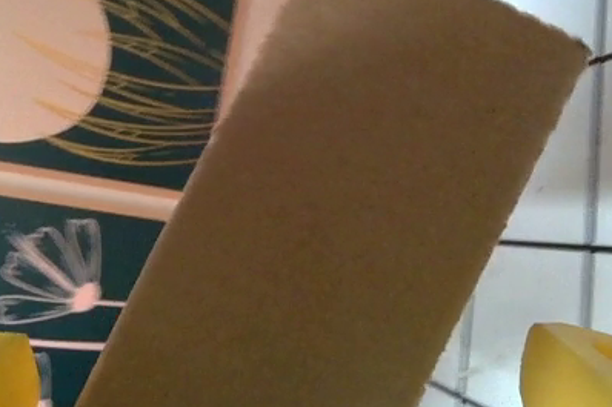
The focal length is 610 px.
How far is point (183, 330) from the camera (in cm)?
8.3
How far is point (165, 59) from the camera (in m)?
0.856
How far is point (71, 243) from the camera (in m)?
0.797
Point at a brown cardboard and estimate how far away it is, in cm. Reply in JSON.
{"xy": [319, 257], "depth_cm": 8.2}
